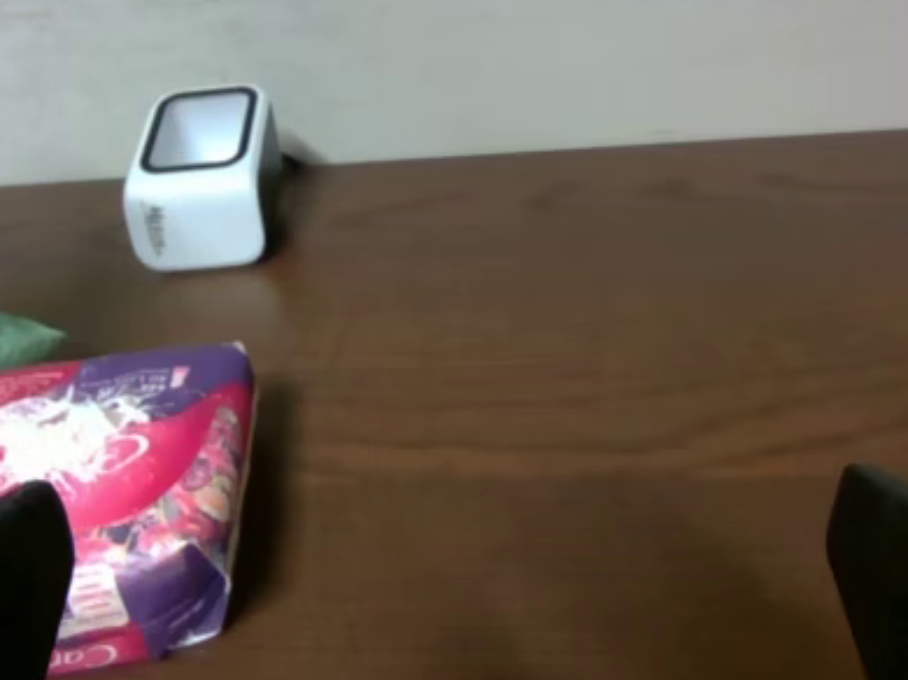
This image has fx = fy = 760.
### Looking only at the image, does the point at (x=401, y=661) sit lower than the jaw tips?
Yes.

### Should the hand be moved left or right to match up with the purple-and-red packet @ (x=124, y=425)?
Left!

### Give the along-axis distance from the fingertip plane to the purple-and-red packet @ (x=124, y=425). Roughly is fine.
I'd say 155 millimeters.

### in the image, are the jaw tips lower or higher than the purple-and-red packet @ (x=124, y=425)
The jaw tips are lower in the image.

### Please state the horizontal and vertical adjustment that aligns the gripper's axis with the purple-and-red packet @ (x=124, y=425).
The gripper should go 115 millimeters to the left and 96 millimeters down.

